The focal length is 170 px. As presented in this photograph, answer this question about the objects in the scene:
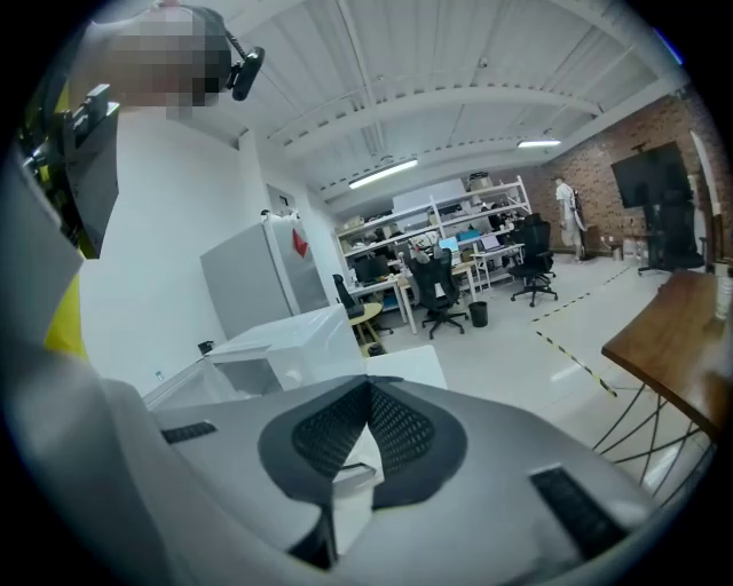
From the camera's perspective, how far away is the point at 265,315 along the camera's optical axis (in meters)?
0.831

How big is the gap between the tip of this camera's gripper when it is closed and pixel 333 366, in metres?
0.338

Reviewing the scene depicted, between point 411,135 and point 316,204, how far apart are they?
2100 mm

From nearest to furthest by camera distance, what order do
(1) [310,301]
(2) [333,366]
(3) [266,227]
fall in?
1. (2) [333,366]
2. (3) [266,227]
3. (1) [310,301]

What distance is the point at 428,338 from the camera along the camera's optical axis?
2158 millimetres

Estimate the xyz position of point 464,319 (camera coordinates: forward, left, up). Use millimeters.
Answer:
(2258, -1385, -444)

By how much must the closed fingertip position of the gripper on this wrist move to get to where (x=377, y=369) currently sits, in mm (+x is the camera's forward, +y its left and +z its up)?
(486, -43, -239)

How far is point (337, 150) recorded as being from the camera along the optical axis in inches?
87.53

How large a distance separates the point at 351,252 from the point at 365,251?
33.0 centimetres

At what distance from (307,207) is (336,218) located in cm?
206.3

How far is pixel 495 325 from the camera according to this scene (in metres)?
1.839

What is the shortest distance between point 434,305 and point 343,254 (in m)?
2.113

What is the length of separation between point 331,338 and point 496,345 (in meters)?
1.866

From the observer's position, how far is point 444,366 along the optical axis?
1550mm

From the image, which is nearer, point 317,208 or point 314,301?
point 314,301

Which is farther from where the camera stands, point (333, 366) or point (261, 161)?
point (261, 161)

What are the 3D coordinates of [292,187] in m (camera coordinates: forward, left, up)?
(1.840, 0.917, 1.249)

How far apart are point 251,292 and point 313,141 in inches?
81.27

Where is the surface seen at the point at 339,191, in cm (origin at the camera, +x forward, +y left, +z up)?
(337.2, 59.4, 207.5)

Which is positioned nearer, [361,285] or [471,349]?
[471,349]

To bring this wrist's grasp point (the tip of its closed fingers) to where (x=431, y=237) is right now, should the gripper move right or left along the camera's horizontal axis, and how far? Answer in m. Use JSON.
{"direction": "right", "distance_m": 0.691}

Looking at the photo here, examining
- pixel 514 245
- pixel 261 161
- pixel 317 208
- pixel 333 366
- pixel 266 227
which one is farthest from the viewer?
pixel 317 208

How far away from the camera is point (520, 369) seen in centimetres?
110.5

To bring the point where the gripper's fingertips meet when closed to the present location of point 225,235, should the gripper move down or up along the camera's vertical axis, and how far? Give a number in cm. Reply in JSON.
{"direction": "up", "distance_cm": 47.3}

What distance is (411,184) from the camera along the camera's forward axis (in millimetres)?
3381

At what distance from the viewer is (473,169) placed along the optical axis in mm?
3045

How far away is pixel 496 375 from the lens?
117.3 cm
